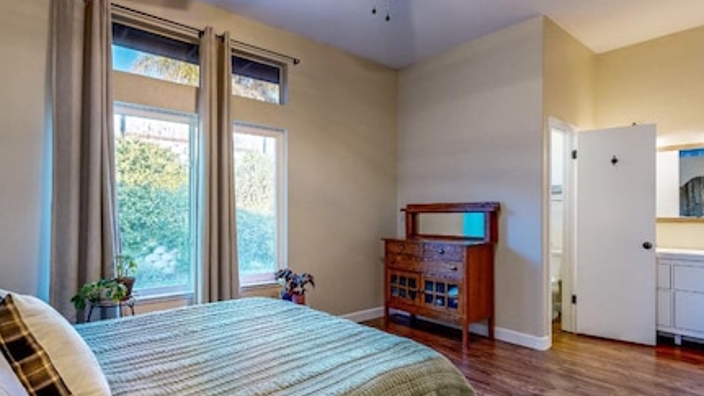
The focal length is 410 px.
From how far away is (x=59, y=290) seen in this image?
2384mm

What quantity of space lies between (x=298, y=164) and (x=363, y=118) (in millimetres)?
1027

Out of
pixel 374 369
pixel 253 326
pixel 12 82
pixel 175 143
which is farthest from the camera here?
pixel 175 143

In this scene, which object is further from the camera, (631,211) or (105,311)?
(631,211)

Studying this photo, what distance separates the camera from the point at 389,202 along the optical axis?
4.73 meters

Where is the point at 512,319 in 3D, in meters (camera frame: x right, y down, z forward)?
(1.42, 1.10, 3.76)

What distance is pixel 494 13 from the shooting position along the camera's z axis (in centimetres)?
358

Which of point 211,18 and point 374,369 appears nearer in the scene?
point 374,369

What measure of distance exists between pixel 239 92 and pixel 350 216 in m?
1.67

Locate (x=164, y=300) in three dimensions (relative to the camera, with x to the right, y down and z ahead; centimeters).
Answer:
(-144, 78, 298)

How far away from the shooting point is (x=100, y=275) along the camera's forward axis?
8.21 ft

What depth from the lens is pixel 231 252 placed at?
10.4 ft

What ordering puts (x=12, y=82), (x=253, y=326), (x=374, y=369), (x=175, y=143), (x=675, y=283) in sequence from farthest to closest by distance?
(x=675, y=283)
(x=175, y=143)
(x=12, y=82)
(x=253, y=326)
(x=374, y=369)

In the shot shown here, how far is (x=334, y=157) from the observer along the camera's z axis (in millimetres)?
4186

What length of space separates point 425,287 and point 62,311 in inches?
115

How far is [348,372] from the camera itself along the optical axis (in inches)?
51.8

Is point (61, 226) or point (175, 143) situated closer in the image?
point (61, 226)

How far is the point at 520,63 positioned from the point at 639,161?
1357 mm

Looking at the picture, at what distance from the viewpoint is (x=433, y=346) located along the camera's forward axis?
3.61 metres

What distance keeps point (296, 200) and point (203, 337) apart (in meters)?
2.28

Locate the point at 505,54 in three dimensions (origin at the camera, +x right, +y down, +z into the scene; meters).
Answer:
(1.36, -1.28, 3.86)

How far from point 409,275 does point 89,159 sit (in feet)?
9.51

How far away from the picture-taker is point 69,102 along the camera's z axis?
247 centimetres
